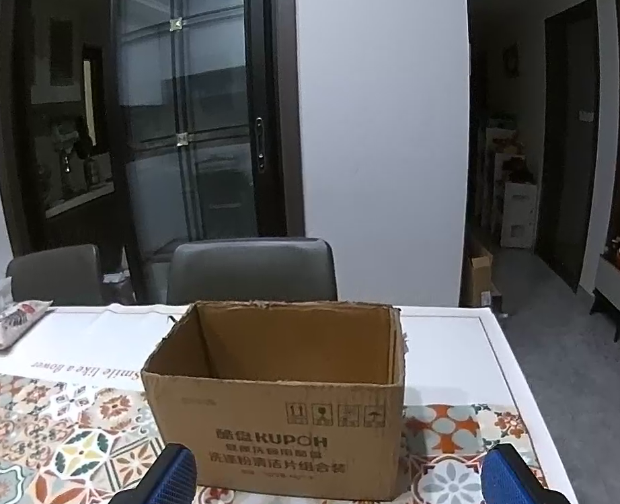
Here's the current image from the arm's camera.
Find the distance between the surface at 432,93 and the surface at 120,79. Answer in feet.

4.2 ft

Could you tell me how far apart the surface at 619,334 and the surface at 130,126 really are in feet?

8.9 ft

Could you tell me how far apart the surface at 527,288 and the surface at 376,497 really are in feet?

8.7 ft

